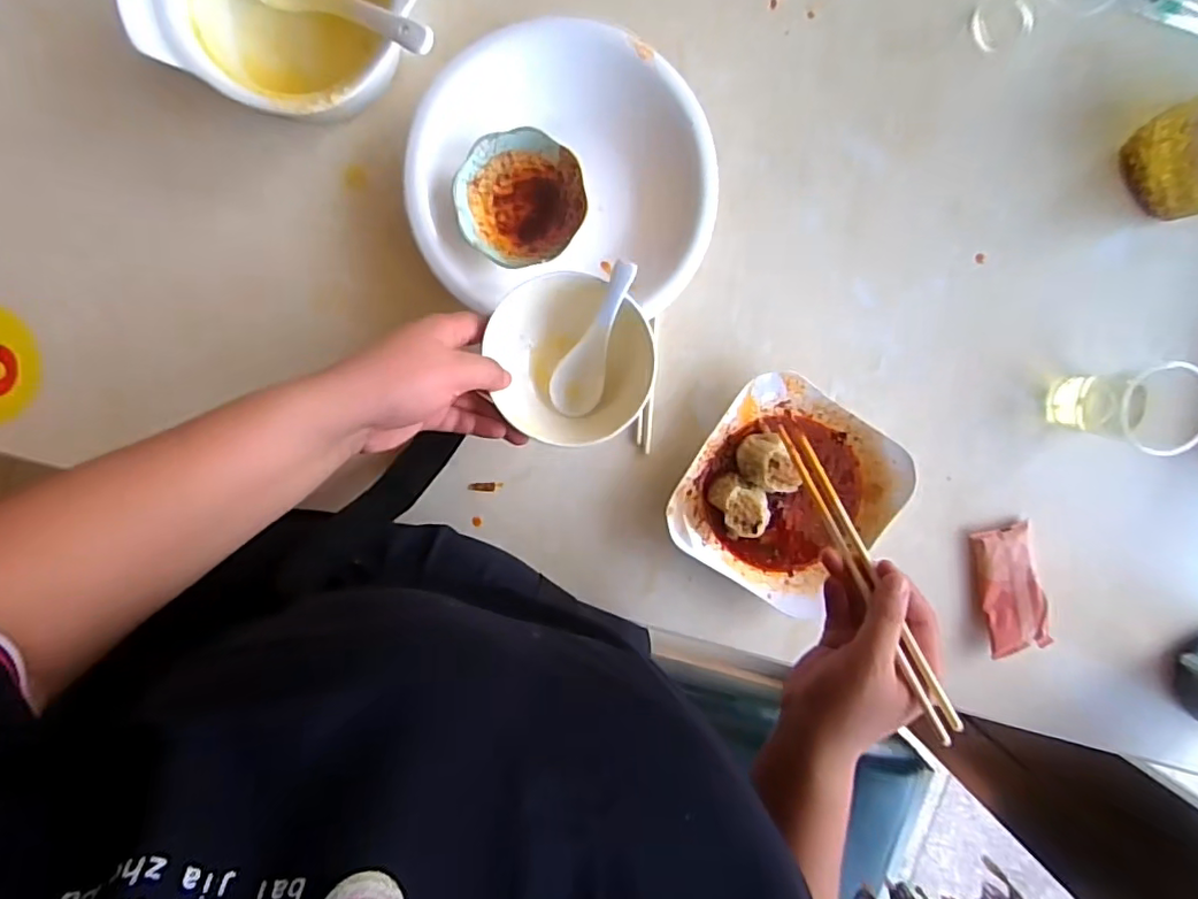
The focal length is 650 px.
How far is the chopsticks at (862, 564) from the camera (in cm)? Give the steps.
Edges: (783, 424), (951, 735)
True span ≈ 22.9 cm
Apparent span = √((951 - 783)² + (735 - 424)²) = 353 px
Depth = focal length · true span / apparent span = 650 · 22.9 / 353 = 42.2 cm
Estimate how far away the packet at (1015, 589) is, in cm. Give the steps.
Edges: (991, 527), (1022, 651)
True span ≈ 11.1 cm
Apparent span = √((1022 - 991)² + (651 - 527)²) = 128 px
Depth = focal length · true span / apparent span = 650 · 11.1 / 128 = 56.4 cm
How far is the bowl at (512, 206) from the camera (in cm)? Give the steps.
Edges: (520, 126), (520, 268)
True span ≈ 10.6 cm
Apparent span = 268 - 126 = 142 px
Depth = focal length · true span / apparent span = 650 · 10.6 / 142 = 48.5 cm
